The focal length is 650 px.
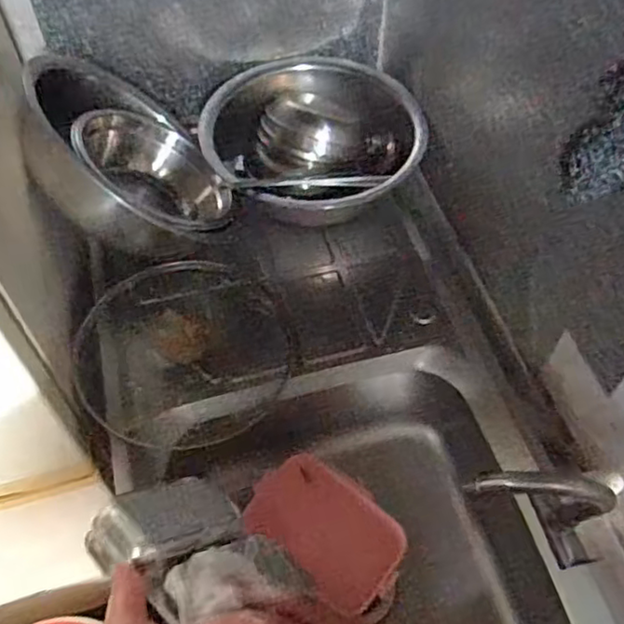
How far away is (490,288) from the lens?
3.055 feet

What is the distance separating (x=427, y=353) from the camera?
884 mm

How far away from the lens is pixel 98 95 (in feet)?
3.18

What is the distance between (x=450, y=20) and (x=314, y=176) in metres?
0.32

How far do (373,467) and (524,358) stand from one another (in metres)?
0.26

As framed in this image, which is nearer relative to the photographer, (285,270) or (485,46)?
(485,46)

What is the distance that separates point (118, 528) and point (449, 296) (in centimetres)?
58.6

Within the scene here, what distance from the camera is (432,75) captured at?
38.50 inches

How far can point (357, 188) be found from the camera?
1.01 metres

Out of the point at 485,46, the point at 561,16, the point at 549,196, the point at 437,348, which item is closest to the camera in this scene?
the point at 561,16

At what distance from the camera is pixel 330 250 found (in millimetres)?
1003

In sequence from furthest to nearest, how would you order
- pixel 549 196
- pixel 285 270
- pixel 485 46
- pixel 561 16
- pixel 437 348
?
pixel 285 270
pixel 437 348
pixel 485 46
pixel 549 196
pixel 561 16

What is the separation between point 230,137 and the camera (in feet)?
3.53

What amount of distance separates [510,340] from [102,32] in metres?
0.75

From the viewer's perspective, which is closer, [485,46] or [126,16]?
[485,46]

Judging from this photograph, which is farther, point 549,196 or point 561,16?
point 549,196

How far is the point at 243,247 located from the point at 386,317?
238 millimetres

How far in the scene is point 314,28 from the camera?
3.568 feet

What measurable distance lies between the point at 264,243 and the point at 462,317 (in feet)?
1.02

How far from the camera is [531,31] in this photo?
0.69m

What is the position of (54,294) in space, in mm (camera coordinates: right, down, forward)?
(-315, -21, 794)

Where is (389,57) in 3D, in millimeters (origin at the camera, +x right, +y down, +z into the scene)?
(134, -440, 1119)

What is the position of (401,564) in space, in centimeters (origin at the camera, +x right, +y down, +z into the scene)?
(12.0, 33.9, 86.8)
